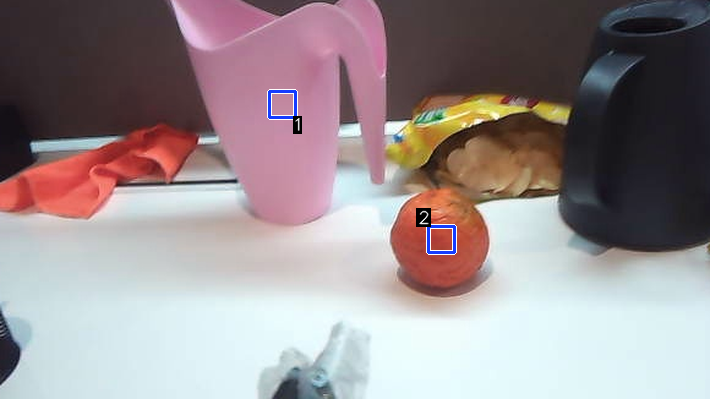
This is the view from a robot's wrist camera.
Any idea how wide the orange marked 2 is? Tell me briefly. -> Best guess: 2.8 inches.
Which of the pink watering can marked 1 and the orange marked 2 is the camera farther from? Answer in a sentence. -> The pink watering can, it's more distant.
